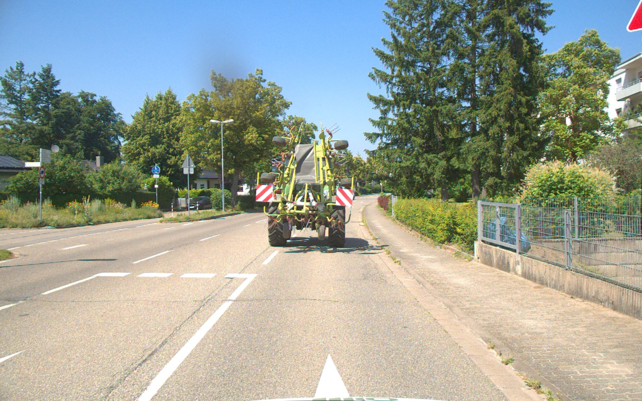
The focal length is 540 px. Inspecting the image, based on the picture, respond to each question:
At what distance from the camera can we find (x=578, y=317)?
6.61 meters

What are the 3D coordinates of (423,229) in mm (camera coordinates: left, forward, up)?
(-3468, 19243, -1104)

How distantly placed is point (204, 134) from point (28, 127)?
143 ft

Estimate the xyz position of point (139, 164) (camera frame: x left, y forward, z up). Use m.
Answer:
(19.97, 57.88, 3.31)

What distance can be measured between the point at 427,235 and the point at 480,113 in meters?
19.4

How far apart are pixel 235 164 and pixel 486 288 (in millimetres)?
36021

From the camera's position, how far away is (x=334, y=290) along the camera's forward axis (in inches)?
350

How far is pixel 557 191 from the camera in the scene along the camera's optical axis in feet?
40.7

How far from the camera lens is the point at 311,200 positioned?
47.7 ft

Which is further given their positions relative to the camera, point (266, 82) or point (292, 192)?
point (266, 82)

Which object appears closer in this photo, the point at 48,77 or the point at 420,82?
the point at 420,82

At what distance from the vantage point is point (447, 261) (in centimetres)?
1227

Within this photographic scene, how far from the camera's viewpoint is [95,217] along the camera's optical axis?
97.0 ft

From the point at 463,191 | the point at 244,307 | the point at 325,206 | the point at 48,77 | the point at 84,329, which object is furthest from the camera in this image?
the point at 48,77

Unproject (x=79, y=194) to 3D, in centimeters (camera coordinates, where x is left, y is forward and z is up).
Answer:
(1995, 4363, 18)

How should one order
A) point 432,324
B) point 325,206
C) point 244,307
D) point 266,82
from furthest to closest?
point 266,82, point 325,206, point 244,307, point 432,324

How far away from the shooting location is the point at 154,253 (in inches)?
556

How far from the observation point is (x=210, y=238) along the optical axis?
752 inches

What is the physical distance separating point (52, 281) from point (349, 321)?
19.2 feet

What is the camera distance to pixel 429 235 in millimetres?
18002

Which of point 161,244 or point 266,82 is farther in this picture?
point 266,82

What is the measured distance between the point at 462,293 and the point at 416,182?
28.2 m

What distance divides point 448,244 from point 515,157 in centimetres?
2062
